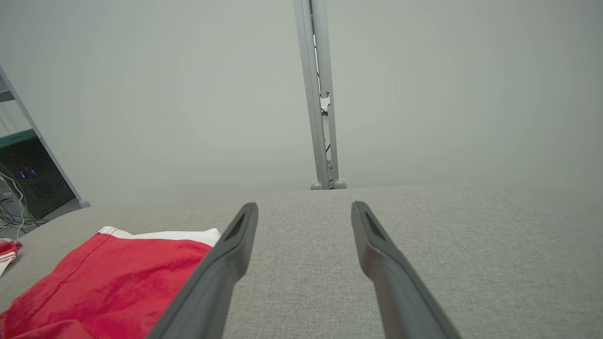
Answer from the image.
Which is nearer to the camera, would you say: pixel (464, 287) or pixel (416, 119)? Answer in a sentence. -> Of pixel (416, 119) and pixel (464, 287), the one nearer the lens is pixel (464, 287).
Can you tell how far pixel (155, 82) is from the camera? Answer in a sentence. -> The depth at pixel (155, 82) is 65.7 cm.
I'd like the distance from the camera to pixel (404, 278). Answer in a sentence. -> Seen from the camera, pixel (404, 278) lies at a depth of 6.9 cm.
